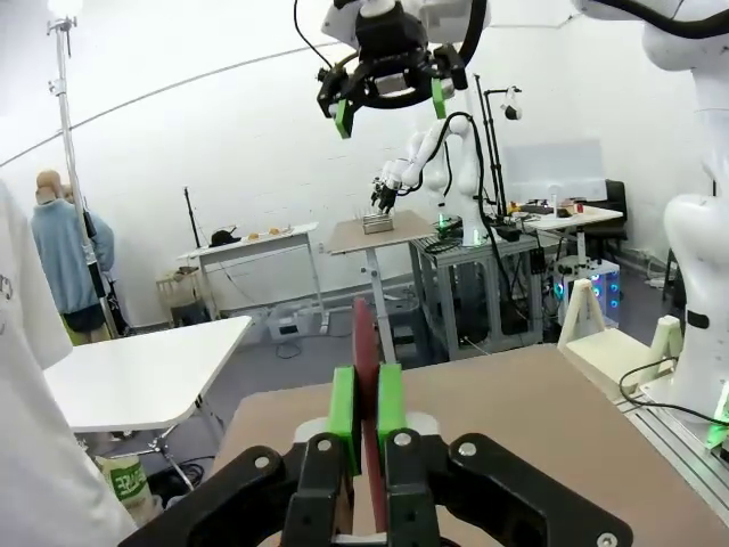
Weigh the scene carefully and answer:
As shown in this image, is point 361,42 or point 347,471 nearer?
point 347,471

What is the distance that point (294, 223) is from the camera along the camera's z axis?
13.987 feet

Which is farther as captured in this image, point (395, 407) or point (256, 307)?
point (256, 307)

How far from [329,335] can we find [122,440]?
1958 millimetres

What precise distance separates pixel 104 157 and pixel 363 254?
10.485 feet

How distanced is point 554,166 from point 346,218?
2.36 metres

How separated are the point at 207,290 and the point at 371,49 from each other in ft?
13.19

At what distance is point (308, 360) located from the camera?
125.52 inches

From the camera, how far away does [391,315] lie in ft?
8.13

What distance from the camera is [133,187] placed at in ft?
13.22

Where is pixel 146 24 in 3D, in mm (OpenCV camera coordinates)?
(-2470, -2894, 3566)

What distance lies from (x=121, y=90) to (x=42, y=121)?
1222 mm

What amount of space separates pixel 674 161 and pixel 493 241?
2.25 metres

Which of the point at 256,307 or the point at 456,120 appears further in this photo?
the point at 256,307

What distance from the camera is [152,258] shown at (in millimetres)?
4239

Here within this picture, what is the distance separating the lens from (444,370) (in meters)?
0.72

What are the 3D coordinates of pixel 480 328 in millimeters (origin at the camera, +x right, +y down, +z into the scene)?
(709, 294, 2476)

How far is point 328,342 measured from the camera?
11.385 ft

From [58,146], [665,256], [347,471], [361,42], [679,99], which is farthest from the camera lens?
[58,146]

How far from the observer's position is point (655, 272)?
346.1 cm

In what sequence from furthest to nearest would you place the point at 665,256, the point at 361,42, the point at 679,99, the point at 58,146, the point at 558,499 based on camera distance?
the point at 58,146, the point at 665,256, the point at 679,99, the point at 361,42, the point at 558,499

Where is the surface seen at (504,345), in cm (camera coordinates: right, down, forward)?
(84.6, 39.5, 240.7)

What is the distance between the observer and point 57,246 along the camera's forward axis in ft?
6.60
